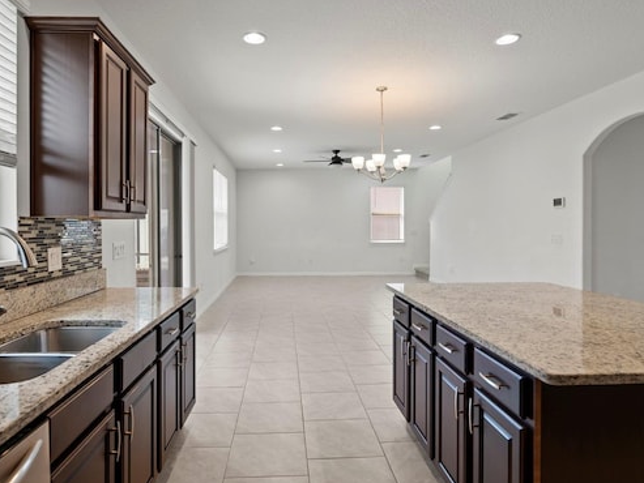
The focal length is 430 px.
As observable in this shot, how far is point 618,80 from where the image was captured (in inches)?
163

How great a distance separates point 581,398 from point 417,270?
924 centimetres

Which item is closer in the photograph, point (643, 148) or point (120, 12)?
point (120, 12)

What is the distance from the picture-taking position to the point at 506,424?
54.7 inches

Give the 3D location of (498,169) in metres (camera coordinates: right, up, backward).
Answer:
(2.69, 1.11, -6.52)

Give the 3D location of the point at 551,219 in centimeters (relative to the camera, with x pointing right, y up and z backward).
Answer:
(283, 27, -526)

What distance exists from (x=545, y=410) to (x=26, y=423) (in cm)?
134

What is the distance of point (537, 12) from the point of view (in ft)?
9.15

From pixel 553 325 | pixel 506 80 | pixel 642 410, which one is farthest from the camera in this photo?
pixel 506 80

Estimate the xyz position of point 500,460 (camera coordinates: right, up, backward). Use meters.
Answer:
(0.59, -0.72, -1.42)

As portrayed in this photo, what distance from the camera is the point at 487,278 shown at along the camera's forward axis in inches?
271

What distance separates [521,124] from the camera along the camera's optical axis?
5.85 m

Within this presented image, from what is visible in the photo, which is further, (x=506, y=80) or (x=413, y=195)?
(x=413, y=195)

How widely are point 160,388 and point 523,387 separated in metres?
1.54

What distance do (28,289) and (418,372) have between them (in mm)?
1948

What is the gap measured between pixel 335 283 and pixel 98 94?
7.51 meters

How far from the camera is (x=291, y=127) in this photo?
6029 millimetres

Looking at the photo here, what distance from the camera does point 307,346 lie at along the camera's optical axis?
14.7ft

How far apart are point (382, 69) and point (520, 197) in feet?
10.5

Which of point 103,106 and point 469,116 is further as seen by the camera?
point 469,116

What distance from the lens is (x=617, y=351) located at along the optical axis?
1.35m

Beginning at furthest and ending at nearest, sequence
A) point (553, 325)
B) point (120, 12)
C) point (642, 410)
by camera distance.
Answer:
point (120, 12) → point (553, 325) → point (642, 410)

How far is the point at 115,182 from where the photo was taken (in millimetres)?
2166
